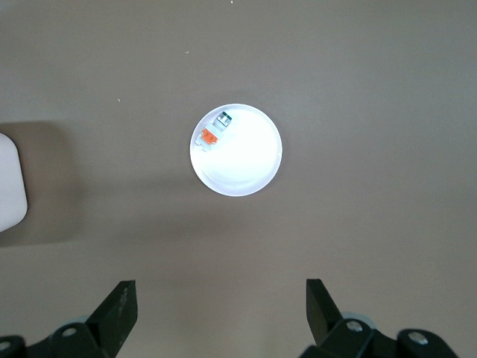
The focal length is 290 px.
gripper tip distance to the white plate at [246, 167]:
17.5 inches
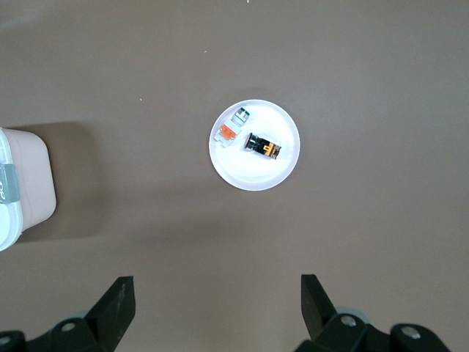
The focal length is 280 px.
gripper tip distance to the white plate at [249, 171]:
17.5 inches
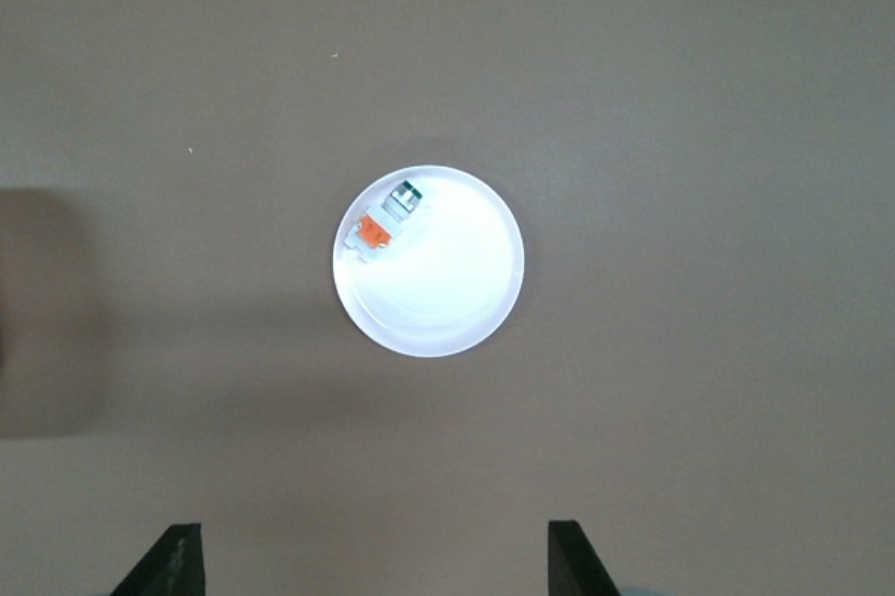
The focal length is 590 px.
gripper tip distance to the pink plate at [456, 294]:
17.1 inches
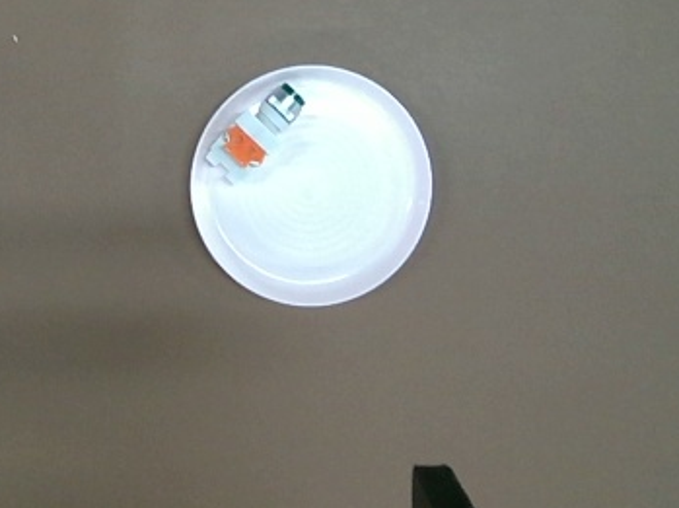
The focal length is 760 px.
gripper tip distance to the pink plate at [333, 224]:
17.4 inches
